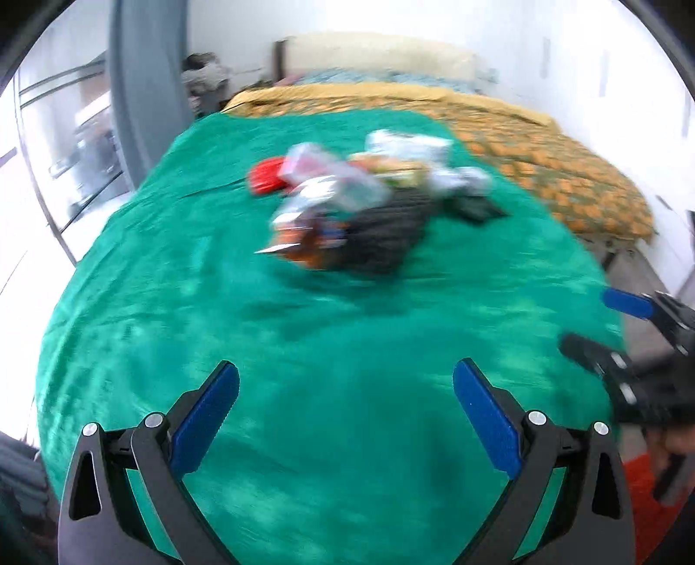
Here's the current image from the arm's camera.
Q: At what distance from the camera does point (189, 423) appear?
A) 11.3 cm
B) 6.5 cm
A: B)
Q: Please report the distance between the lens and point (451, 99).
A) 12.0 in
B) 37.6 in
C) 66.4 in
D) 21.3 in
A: B)
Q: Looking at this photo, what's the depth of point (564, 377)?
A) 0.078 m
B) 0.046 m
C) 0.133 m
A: C)
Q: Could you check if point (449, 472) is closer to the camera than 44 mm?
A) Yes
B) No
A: B)
